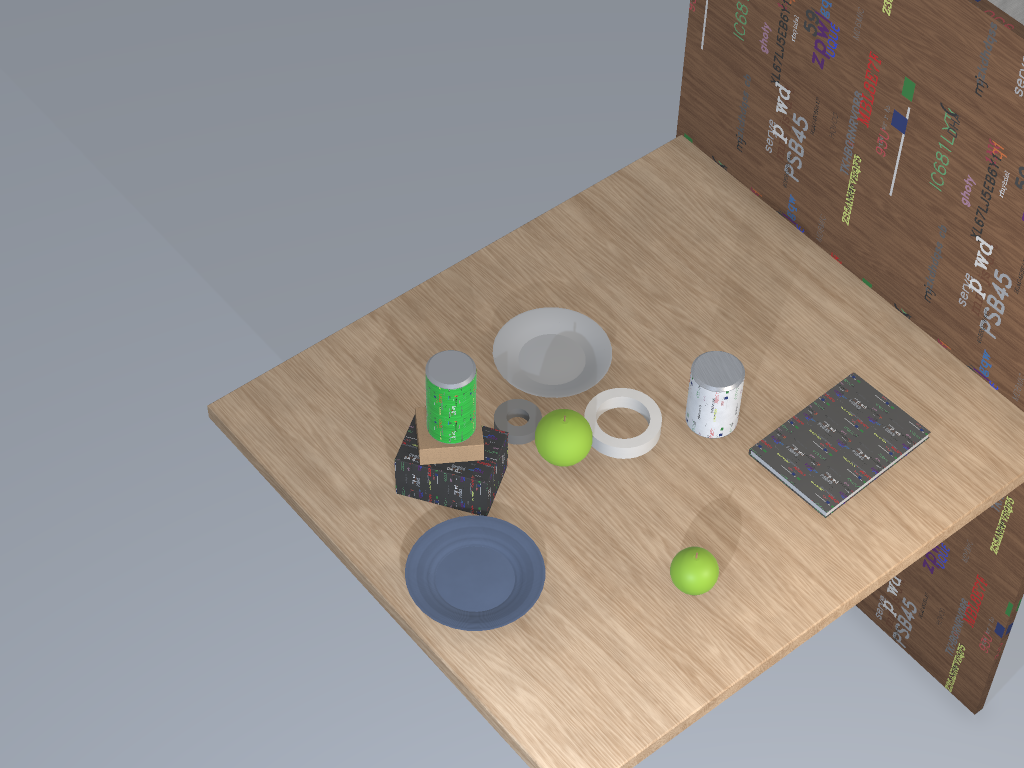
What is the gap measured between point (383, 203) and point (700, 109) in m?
1.119

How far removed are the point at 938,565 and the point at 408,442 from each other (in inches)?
39.16

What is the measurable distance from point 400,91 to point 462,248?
1.568 ft

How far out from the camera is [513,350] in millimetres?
3025

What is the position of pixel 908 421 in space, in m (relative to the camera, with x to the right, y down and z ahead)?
(0.557, 0.053, 2.945)

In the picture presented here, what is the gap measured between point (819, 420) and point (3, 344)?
5.699ft

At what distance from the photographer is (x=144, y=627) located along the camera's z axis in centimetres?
356.7

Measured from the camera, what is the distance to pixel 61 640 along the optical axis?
3548 mm

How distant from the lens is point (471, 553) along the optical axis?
2799 millimetres

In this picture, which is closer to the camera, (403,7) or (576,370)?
(576,370)

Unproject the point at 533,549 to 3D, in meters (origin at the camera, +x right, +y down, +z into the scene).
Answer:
(0.029, 0.220, 2.788)

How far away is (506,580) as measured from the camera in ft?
9.094

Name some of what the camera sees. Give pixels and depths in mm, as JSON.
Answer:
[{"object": "book", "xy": [839, 444], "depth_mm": 2917}, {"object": "box", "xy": [453, 477], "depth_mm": 2797}]

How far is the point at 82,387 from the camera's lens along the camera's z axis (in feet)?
12.816

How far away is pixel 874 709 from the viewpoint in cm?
348.5

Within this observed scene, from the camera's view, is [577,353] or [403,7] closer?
[577,353]

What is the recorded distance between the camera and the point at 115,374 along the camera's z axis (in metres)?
3.928
